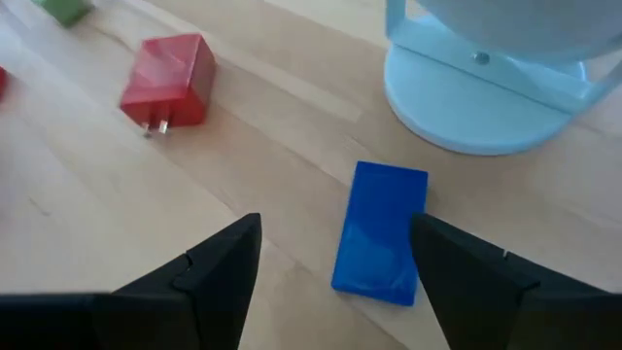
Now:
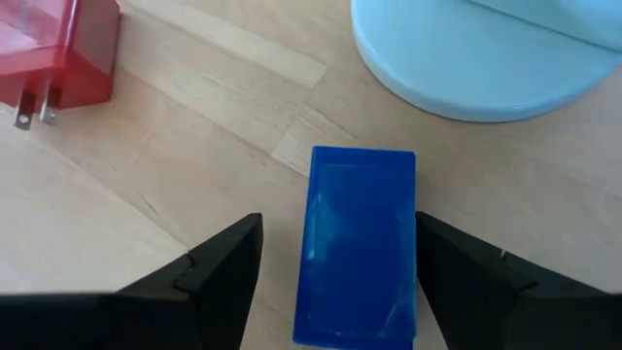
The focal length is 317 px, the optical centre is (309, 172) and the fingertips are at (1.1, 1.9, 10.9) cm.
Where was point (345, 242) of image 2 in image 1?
[372, 229]
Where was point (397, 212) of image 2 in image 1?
[410, 212]
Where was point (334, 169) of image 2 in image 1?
[368, 177]
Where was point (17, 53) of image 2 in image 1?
[157, 87]
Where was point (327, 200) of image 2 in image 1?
[361, 200]
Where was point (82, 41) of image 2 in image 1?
[195, 81]
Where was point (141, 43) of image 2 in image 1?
[228, 85]
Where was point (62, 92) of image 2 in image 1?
[174, 116]
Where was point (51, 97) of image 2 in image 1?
[169, 118]
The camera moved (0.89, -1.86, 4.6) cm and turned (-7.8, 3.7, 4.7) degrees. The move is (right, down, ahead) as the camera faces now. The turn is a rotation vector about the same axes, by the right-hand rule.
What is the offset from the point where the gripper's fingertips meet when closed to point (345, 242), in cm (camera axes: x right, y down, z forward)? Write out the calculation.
Same point in image 1: (372, 229)
Lens distortion: small
Without the rotation = (372, 229) rotated by (7.8, -3.7, -4.7) degrees = (353, 181)
Disparity in y = 181 - 242 = -61 px
Pixels from centre = 181 - 172 = 9 px
Depth = (focal length * move down - pixels from centre * move ahead) / disparity = (317 * (-1.86) - 9 * 4.6) / (-61) = (-589.62 - 41.4) / (-61) = -631.02 / (-61) = 10.3 cm
Right of the camera = (x - centre x) * depth / focal length = (345 - 309) * 10.3 / 317 = 1.2 cm
Down from the camera = (y - centre y) * depth / focal length = (242 - 172) * 10.3 / 317 = 2.3 cm
Offset = (right, down, depth) - fingertips = (1.2, 2.3, 10.3) - (1.1, 1.9, 10.9) = (0.1, 0.4, -0.6) cm
Between the fingers? yes
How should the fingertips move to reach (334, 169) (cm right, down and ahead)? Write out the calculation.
Same point in image 1: (368, 177)
Lens distortion: small
Without the rotation = (368, 177) rotated by (7.8, -3.7, -4.7) degrees = (346, 130)
Disparity in y = 130 - 169 = -39 px
Pixels from centre = 130 - 172 = -42 px
Depth = (focal length * move down - pixels from centre * move ahead) / disparity = (317 * (-1.86) - (-42) * 4.6) / (-39) = (-589.62 - (-193.2)) / (-39) = -396.42 / (-39) = 10.2 cm
Right of the camera = (x - centre x) * depth / focal length = (334 - 309) * 10.2 / 317 = 0.8 cm
Down from the camera = (y - centre y) * depth / focal length = (169 - 172) * 10.2 / 317 = -0.1 cm
Offset = (right, down, depth) - fingertips = (0.8, -0.1, 10.2) - (1.1, 1.9, 10.9) = (-0.3, -2.0, -0.7) cm
Between the fingers? no
